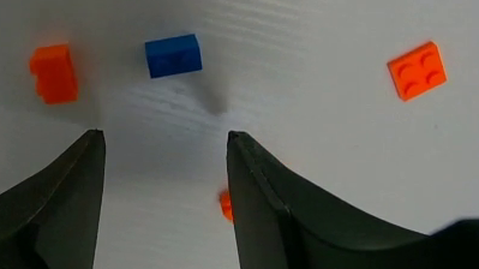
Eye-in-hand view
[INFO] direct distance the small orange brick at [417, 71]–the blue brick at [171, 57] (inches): 3.3
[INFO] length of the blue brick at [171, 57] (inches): 0.6
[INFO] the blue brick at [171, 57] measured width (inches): 0.4
